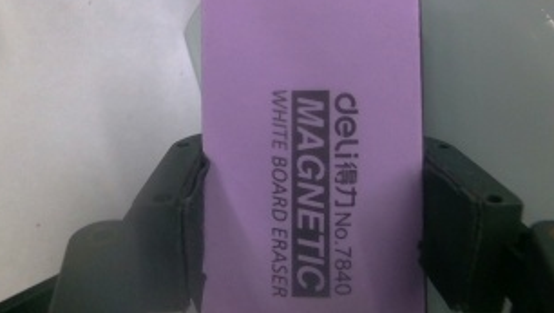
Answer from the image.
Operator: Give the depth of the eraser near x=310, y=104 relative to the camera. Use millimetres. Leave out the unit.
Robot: 78
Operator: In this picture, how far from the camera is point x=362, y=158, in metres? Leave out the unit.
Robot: 0.077
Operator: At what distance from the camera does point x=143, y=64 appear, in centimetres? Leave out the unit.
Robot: 18.8
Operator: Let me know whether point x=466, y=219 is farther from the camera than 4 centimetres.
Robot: Yes
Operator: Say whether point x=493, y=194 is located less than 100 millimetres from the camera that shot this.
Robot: Yes
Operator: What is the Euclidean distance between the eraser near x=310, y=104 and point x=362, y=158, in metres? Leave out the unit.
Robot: 0.015
